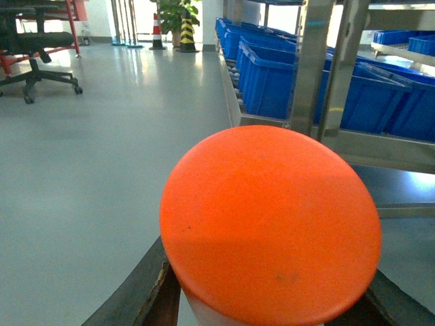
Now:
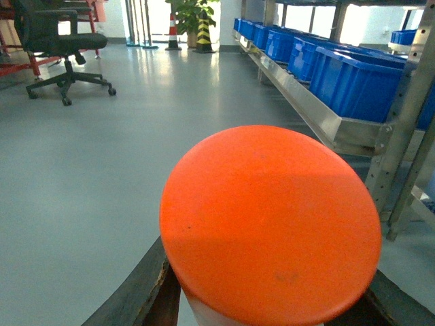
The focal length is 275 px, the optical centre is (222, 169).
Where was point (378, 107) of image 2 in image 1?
[283, 104]
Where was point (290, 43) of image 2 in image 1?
[238, 41]
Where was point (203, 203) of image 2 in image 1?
moved
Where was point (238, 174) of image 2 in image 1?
moved
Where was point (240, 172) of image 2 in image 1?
moved
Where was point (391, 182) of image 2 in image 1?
hidden
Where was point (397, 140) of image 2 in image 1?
hidden
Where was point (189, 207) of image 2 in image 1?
moved
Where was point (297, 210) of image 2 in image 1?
moved
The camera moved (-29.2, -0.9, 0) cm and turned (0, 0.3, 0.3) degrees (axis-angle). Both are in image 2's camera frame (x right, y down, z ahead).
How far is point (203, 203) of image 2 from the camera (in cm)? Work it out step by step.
Same point in image 1: it moved, so can't triangulate
Estimated depth: about 6.4 cm
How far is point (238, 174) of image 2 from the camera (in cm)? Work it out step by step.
Same point in image 1: it moved, so can't triangulate
Estimated depth: about 6.4 cm
